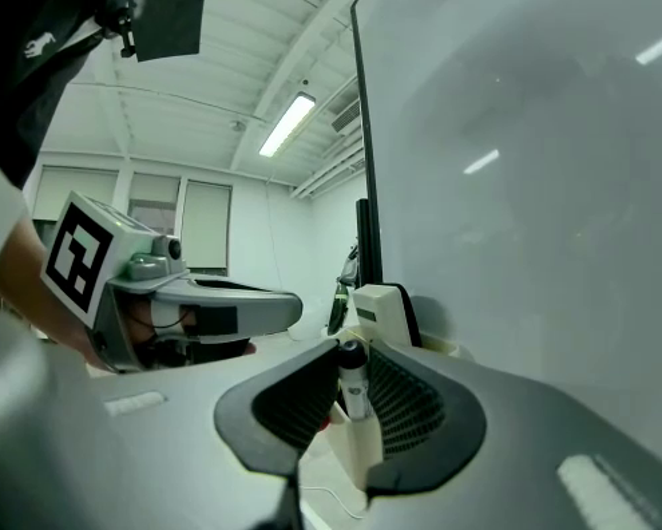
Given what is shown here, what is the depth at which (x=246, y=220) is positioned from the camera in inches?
125.95

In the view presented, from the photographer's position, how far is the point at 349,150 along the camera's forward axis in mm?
2089

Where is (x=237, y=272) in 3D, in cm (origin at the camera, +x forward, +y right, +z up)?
(318.4, -152.0, -13.6)

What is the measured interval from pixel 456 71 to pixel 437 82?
0.98 inches

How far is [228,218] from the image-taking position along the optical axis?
10.082 ft

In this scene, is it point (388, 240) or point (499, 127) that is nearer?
point (499, 127)

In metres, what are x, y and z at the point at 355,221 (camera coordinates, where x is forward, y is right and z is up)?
(2.764, 0.334, 0.609)

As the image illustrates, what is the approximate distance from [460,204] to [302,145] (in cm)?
278.7

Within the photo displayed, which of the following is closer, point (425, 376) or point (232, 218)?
point (425, 376)

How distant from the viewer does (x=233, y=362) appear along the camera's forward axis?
0.076m

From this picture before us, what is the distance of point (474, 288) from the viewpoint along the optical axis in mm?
141

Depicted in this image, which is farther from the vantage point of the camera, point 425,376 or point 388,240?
point 388,240

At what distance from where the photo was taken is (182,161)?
2.470 m

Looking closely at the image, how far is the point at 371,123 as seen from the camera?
256 mm

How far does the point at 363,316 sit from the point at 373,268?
0.100 metres

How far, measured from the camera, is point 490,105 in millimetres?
100

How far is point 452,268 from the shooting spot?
16.0cm

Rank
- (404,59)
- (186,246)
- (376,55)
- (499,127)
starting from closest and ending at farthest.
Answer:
(499,127), (404,59), (376,55), (186,246)

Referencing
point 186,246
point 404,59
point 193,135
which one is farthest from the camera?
point 186,246

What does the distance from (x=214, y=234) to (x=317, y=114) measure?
237.3 centimetres

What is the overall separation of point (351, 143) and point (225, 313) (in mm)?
2424

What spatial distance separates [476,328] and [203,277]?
233 millimetres

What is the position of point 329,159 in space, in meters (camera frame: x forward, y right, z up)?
(2.595, -0.041, 1.461)
